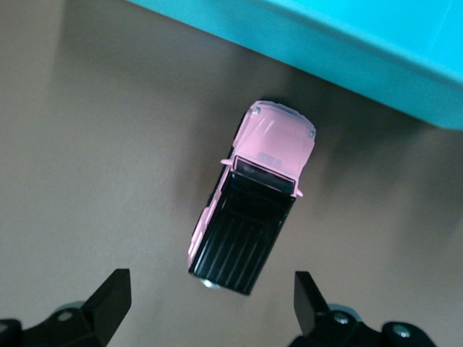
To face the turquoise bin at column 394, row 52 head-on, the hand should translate 7.2 cm right and 11.2 cm up.
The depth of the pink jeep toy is 16.5 cm.
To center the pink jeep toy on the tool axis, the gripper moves 2.5 cm right and 4.9 cm up.
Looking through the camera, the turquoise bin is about 10.5 cm away.
